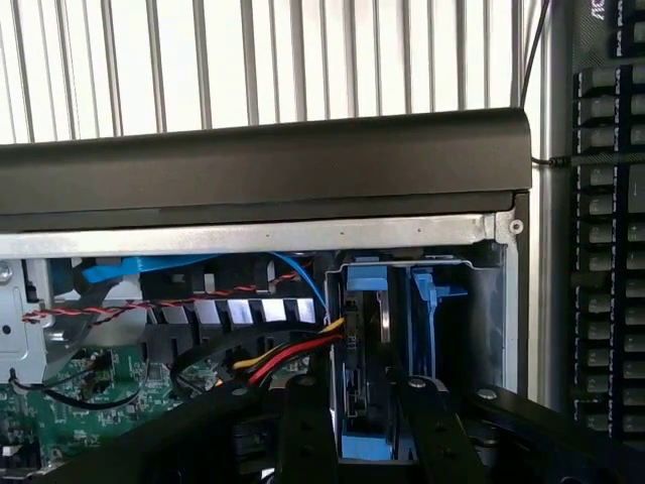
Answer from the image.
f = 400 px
Say whether the slatted table at <252, 61> sits closer to the lens than the disk at <365, 374> does. Write 1 for yes and 0 for no. Answer: 0
Which sits further from the lens, the computer case at <262, 165> or the spot at pixel <386, 317>? Answer: the spot at pixel <386, 317>
From this vantage point, how far off is the spot at pixel <292, 22>? Answer: 0.312 m
what is distance of the spot at pixel <100, 298> to the camera Answer: 0.213 m
